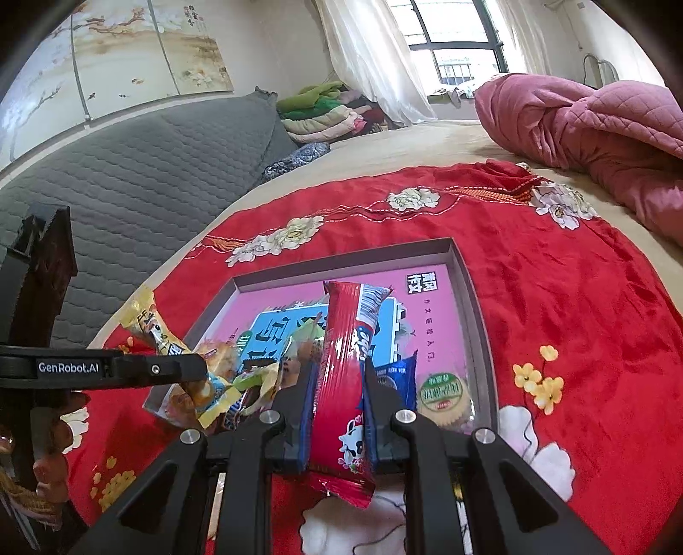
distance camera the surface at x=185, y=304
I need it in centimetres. Around 39.2cm
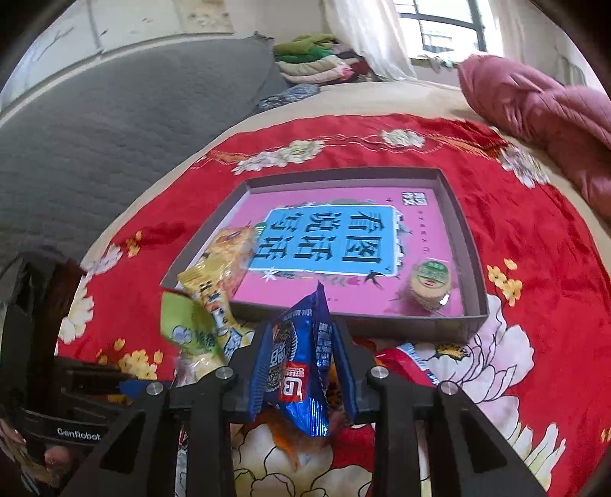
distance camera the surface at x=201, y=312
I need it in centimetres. Around 15.9cm
